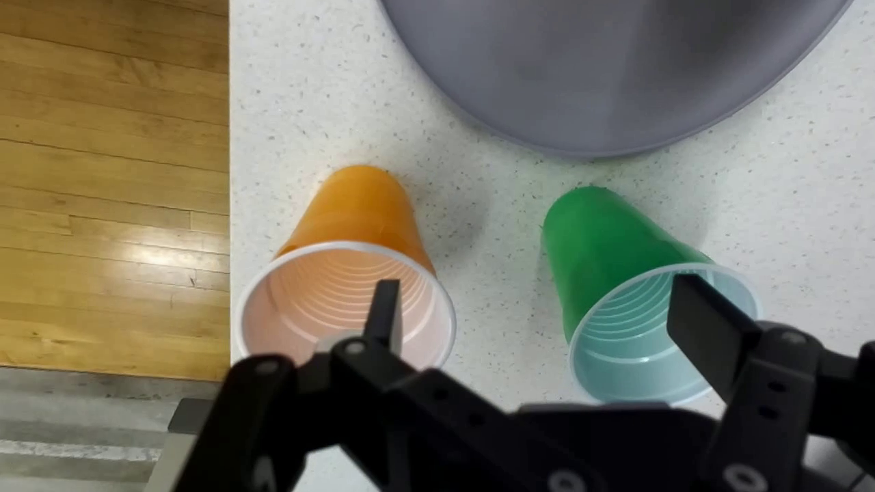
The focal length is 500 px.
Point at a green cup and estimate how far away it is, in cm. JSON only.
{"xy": [618, 258], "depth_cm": 23.2}
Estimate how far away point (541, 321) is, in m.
0.367
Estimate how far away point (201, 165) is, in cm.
116.4
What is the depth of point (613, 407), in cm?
10.0
